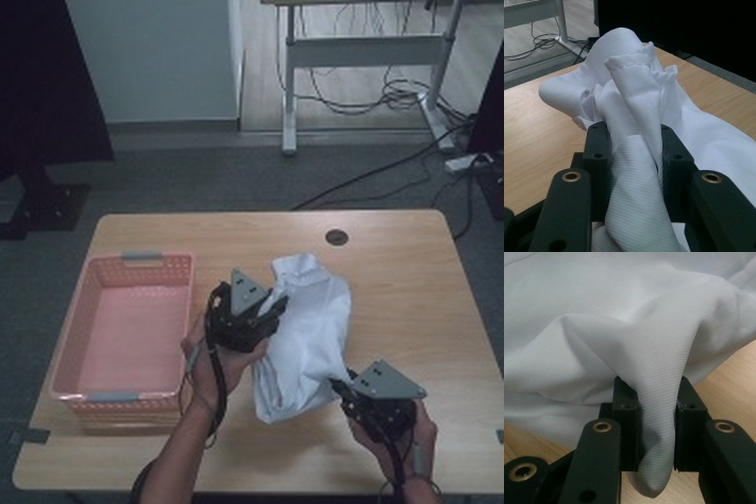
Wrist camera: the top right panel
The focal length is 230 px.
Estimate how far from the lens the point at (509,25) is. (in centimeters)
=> Approximately 158.4 cm.
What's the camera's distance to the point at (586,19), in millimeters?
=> Approximately 2434 mm.
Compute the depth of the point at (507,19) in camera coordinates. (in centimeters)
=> Approximately 154.8 cm.
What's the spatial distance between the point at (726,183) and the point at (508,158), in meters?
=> Approximately 0.313 m.
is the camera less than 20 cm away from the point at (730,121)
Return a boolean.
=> False
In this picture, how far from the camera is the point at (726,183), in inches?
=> Approximately 2.7 in.
